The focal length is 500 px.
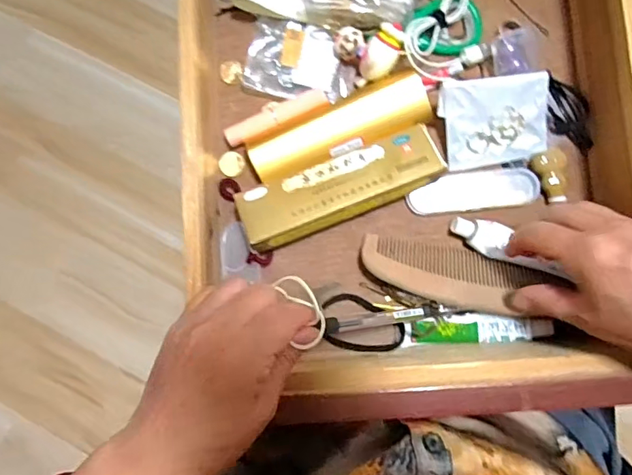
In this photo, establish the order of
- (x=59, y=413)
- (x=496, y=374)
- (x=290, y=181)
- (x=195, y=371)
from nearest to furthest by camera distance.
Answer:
(x=195, y=371)
(x=496, y=374)
(x=290, y=181)
(x=59, y=413)

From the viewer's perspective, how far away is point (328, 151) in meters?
0.38

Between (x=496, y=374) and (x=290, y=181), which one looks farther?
(x=290, y=181)

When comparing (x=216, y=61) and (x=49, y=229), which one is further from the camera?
(x=49, y=229)

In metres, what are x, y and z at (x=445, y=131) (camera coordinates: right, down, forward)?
(0.100, -0.083, 0.379)

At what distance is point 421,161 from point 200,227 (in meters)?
0.17

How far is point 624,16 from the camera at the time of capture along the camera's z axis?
325 mm

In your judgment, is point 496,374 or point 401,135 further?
point 401,135

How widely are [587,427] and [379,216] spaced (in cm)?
22.5

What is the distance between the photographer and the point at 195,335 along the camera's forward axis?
264mm

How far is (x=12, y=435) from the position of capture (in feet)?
2.68

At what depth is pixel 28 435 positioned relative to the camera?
81.7cm

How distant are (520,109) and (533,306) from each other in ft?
0.49

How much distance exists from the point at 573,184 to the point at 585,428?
18.7 centimetres

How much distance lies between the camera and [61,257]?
86.1 cm

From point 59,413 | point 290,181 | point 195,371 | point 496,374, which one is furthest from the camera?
point 59,413

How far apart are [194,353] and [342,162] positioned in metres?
0.18

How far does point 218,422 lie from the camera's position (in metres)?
0.25

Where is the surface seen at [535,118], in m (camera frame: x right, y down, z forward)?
(0.169, -0.091, 0.375)

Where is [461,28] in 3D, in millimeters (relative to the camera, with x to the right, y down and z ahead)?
(119, -170, 394)

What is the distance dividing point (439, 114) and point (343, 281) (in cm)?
14.8

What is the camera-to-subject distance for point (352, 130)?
0.38m

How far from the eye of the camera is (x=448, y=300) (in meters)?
0.36
